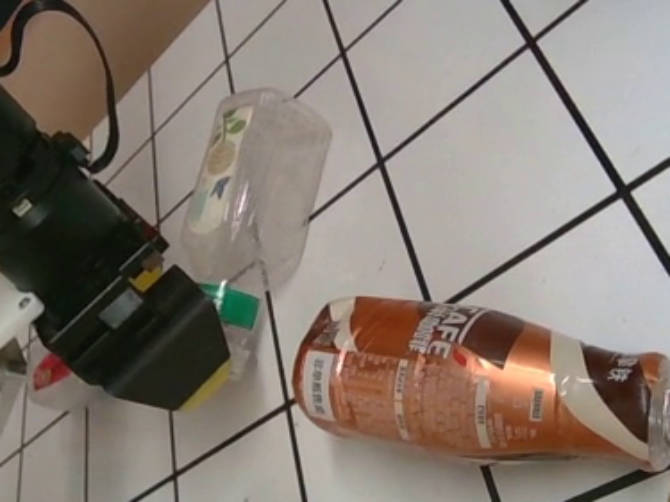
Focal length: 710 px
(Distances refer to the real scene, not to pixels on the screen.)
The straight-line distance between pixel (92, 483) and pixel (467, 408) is 33.9 cm.
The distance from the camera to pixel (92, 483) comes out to 48.7 cm.
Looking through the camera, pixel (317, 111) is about 44.7 cm away.
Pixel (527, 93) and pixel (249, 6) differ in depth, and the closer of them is pixel (527, 93).
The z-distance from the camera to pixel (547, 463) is 27.2 cm.
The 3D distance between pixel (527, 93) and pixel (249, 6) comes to 30.0 cm.
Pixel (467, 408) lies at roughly 24.5 cm from the camera.
